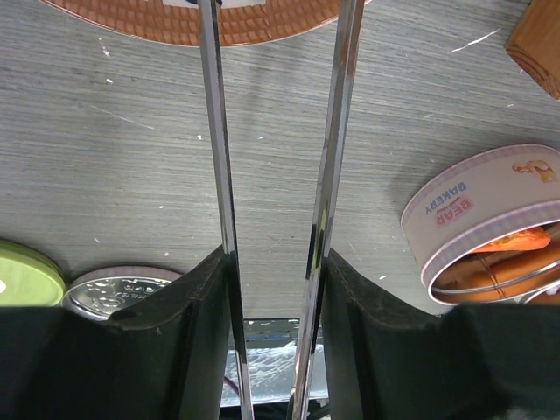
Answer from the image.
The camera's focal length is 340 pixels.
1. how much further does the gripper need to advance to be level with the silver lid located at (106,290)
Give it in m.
0.070 m
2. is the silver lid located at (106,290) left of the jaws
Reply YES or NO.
YES
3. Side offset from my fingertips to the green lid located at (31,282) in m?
0.210 m to the left
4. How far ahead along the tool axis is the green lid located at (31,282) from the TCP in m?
0.054 m
